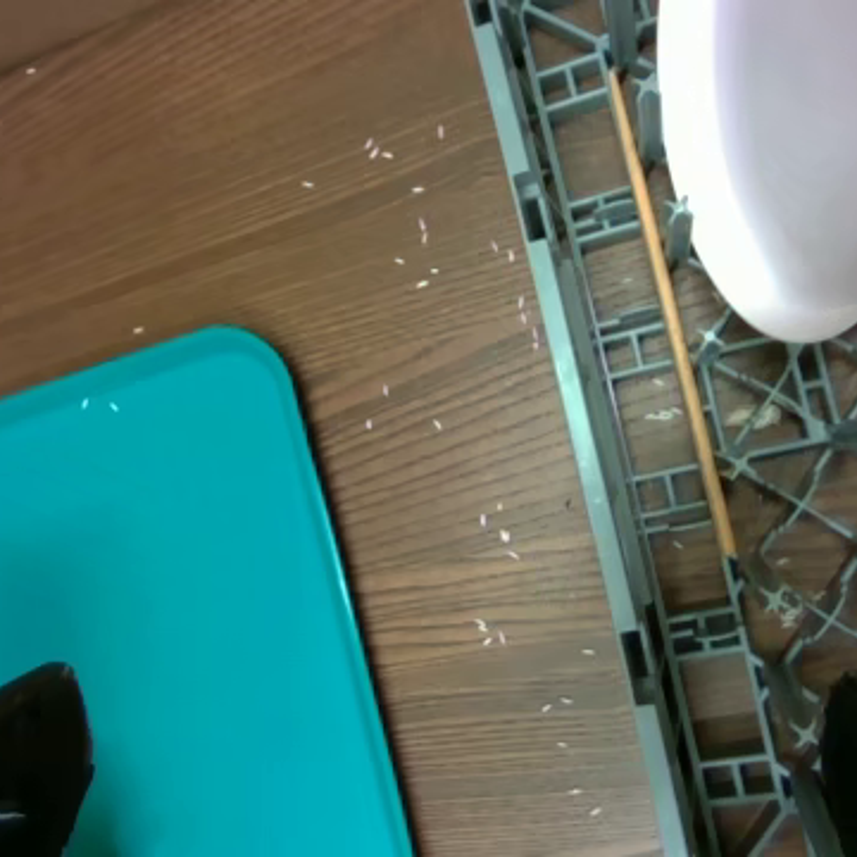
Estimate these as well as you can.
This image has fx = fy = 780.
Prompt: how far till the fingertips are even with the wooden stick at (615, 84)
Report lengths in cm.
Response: 34.5 centimetres

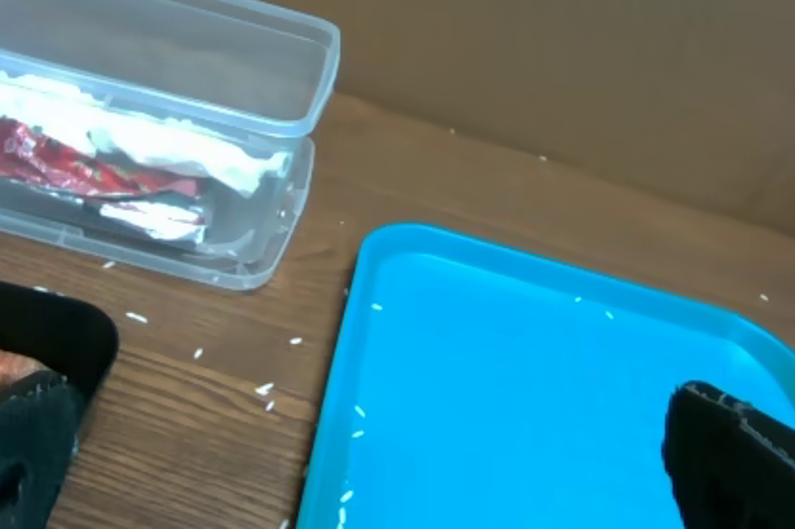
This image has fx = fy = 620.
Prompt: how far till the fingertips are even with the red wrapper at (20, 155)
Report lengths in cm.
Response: 23.3 centimetres

